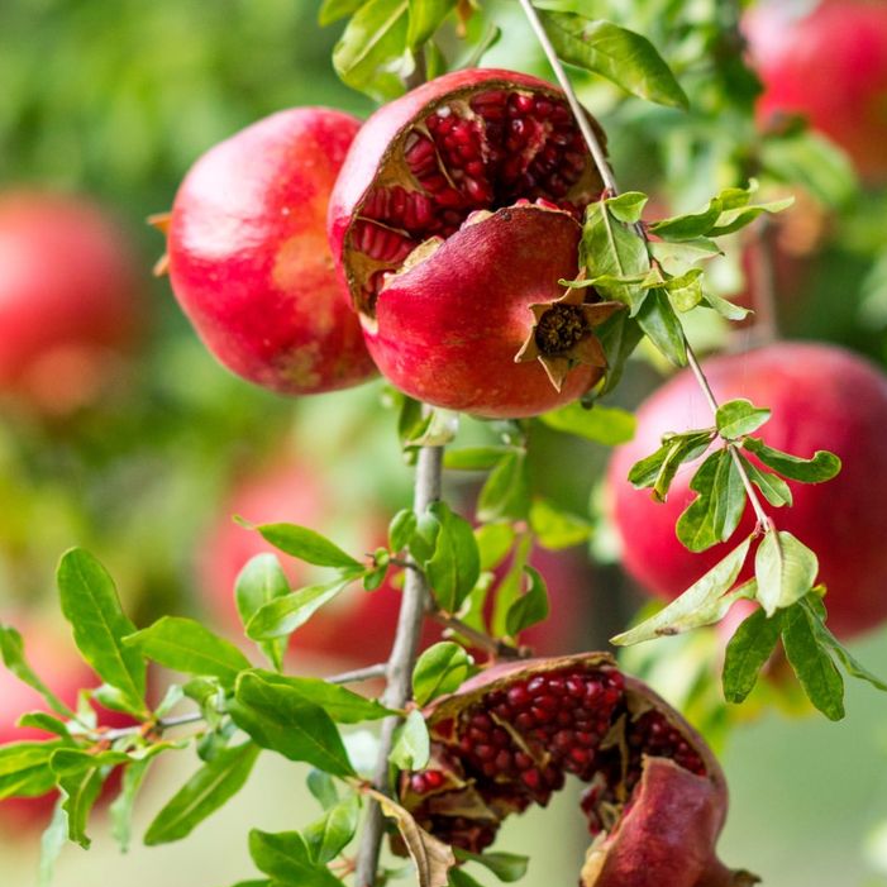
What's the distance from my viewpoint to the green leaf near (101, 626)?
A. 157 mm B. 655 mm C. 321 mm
B.
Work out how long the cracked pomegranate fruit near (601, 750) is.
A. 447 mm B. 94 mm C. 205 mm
B.
